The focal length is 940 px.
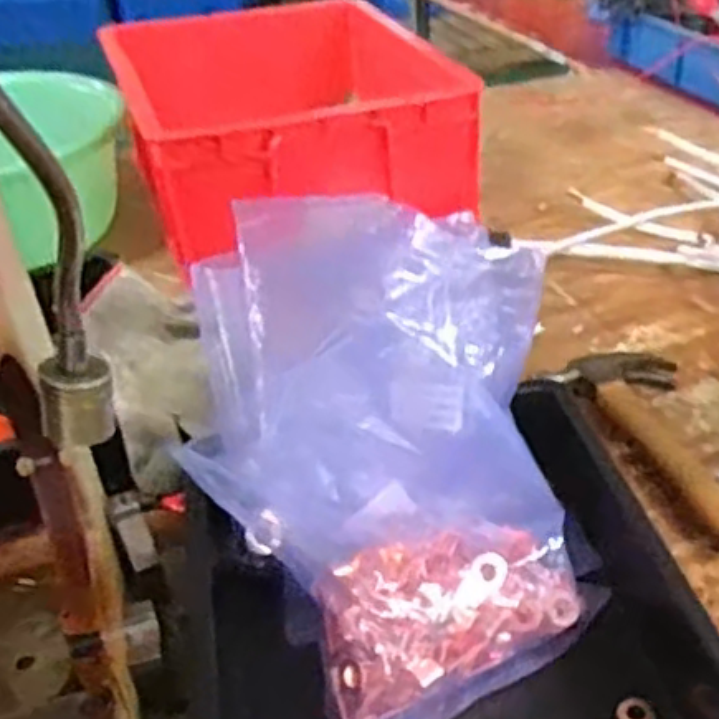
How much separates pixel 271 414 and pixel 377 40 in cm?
81.2

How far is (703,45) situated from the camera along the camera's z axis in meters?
1.30

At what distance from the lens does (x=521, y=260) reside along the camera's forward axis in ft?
1.81

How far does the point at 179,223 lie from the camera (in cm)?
87.3

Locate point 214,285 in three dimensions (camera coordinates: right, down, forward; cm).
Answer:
(-7.7, -3.7, 53.6)

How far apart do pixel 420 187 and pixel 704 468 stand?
0.41 metres

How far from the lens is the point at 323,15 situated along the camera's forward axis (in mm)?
1189

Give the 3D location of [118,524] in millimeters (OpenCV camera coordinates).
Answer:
(-130, 92, 519)

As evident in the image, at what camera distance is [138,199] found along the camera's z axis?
3.446ft

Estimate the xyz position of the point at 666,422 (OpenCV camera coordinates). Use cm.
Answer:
(22.2, 4.6, 65.6)

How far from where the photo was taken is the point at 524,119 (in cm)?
126.4

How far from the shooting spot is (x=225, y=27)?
3.802 feet

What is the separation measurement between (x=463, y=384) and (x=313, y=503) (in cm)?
10.7

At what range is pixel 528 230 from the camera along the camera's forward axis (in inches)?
39.81

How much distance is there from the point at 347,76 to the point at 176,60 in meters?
0.21

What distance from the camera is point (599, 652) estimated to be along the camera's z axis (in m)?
0.49

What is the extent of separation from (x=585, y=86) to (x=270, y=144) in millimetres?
631
